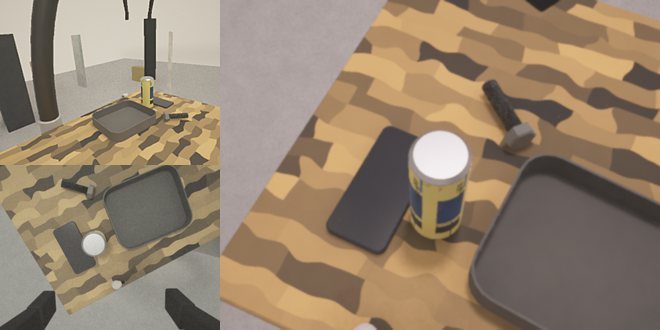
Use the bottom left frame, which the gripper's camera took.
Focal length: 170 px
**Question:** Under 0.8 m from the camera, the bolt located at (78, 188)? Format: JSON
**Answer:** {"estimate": true}

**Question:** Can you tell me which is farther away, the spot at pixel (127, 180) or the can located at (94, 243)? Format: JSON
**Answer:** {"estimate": "spot at pixel (127, 180)"}

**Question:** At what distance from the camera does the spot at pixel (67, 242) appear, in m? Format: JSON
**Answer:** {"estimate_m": 0.486}

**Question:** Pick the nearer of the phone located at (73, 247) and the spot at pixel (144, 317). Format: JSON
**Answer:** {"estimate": "phone located at (73, 247)"}

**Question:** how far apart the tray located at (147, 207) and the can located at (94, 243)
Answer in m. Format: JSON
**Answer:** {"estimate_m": 0.214}

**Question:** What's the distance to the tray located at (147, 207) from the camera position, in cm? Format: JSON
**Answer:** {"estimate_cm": 48.9}

